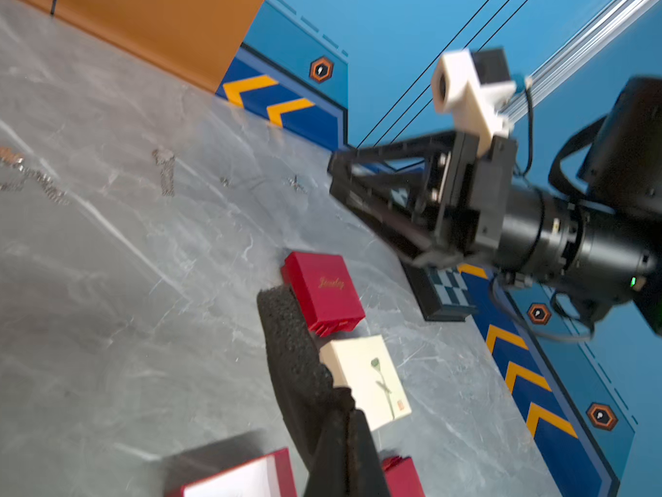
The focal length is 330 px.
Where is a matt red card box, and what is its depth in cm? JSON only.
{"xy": [317, 277], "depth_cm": 38.1}
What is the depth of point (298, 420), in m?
0.096
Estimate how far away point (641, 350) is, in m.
0.585
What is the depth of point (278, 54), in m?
0.524
